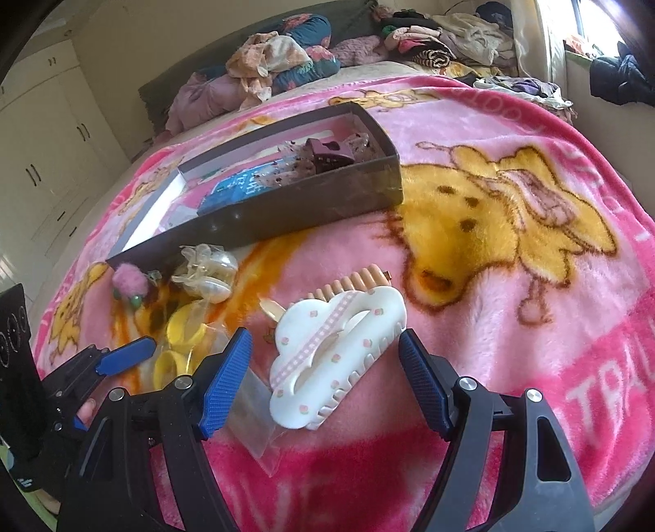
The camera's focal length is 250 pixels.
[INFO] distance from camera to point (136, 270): 18.6 cm
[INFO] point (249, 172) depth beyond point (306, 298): 13.8 cm
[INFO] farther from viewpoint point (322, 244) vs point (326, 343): point (322, 244)
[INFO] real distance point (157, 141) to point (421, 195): 213.1 cm
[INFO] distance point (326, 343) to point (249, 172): 25.7 cm
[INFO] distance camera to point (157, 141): 146.9 cm
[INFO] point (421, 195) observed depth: 17.7 cm
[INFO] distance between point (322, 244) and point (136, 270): 17.5 cm
